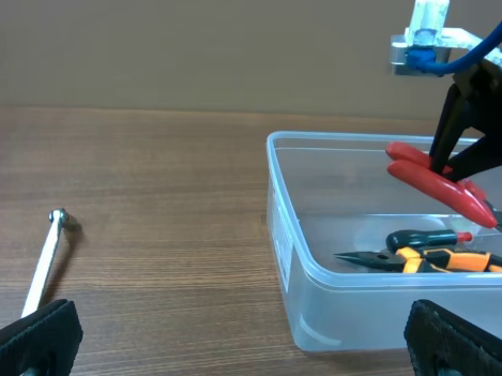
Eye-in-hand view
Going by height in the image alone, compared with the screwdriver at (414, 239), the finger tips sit lower.
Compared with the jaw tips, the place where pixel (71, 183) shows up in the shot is higher.
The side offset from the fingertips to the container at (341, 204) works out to 0.106 m right.
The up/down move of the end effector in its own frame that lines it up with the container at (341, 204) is 0.107 m down.
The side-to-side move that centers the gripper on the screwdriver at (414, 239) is 0.167 m right.
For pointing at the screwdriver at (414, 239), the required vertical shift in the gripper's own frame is down.
